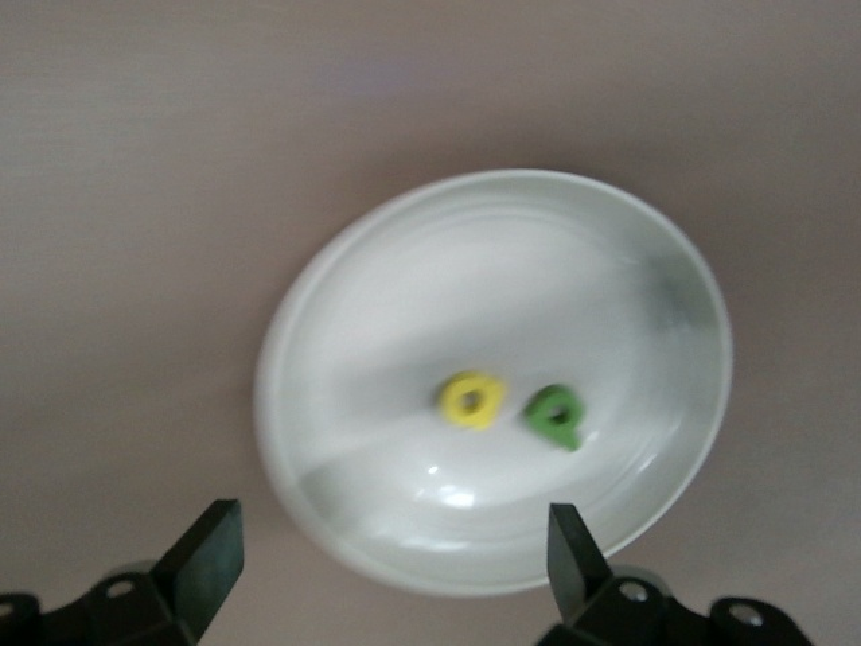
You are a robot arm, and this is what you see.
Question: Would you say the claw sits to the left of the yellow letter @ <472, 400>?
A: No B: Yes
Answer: B: Yes

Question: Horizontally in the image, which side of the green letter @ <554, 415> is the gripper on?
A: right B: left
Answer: B: left

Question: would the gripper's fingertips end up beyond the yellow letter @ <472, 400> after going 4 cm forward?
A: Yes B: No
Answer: B: No

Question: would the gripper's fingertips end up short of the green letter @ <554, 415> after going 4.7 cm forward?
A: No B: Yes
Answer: B: Yes

